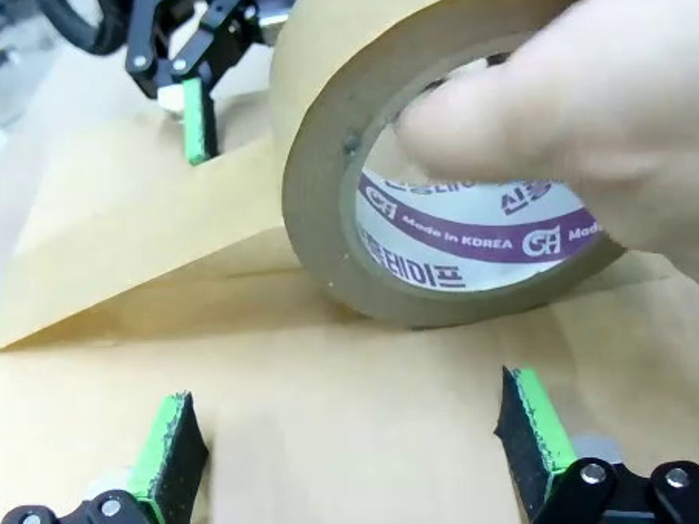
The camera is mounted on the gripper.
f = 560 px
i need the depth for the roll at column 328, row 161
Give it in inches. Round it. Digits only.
5
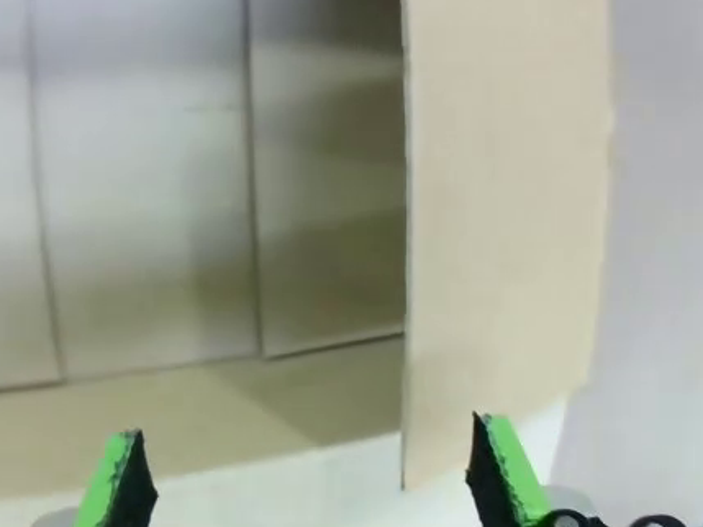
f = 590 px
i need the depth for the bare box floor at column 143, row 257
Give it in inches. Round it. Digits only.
10
